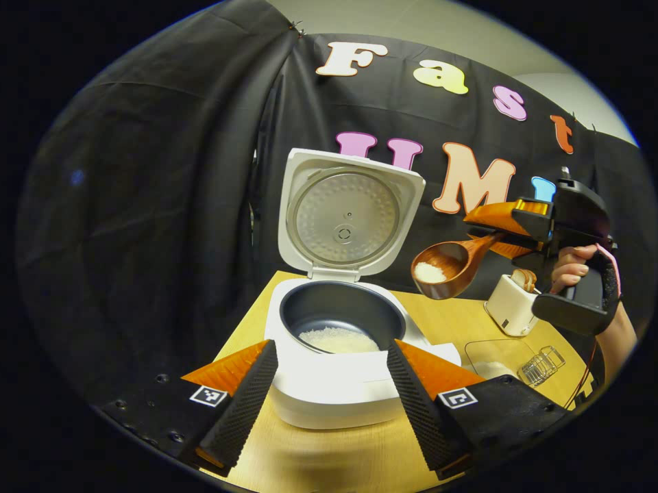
What's the depth of the dark inner pot seen at (336, 318) in this frame?
Answer: 41.5 cm.
So which is further, point (215, 313) or point (466, 163)?
Answer: Point (215, 313).
which is nearer, point (203, 257) or point (367, 166)
Answer: Point (367, 166).
